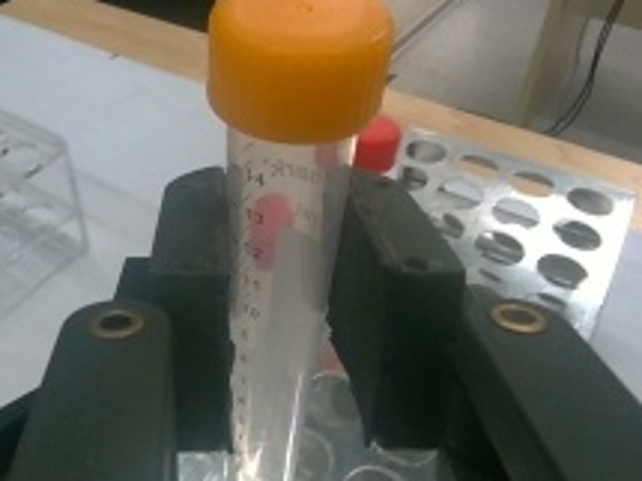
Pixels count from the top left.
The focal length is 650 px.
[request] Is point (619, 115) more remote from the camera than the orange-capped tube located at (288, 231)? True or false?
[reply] True.
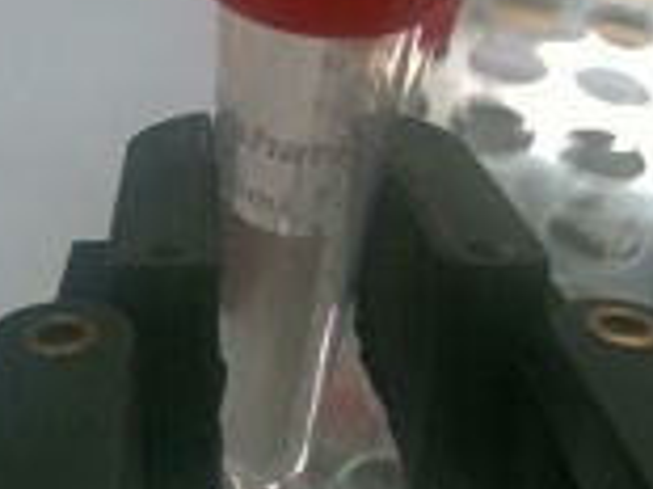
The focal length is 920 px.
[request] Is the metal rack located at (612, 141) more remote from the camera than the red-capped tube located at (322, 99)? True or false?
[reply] True.
